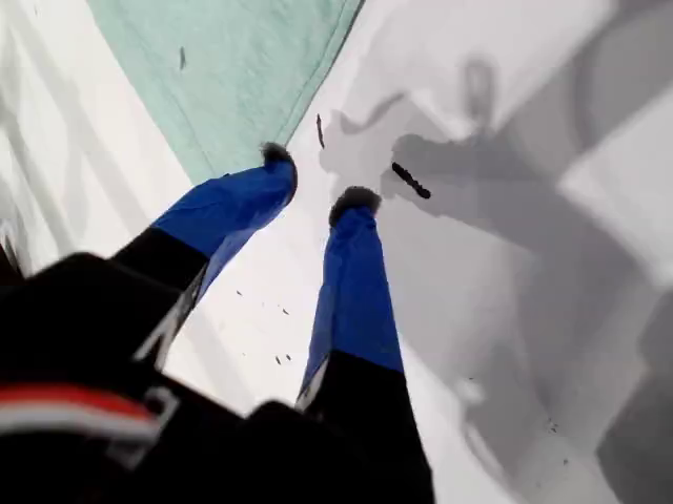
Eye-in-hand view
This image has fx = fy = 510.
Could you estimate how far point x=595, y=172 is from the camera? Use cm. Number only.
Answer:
12.1
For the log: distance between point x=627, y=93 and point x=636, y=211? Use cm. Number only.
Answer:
2.6
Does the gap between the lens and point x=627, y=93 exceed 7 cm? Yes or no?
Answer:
yes
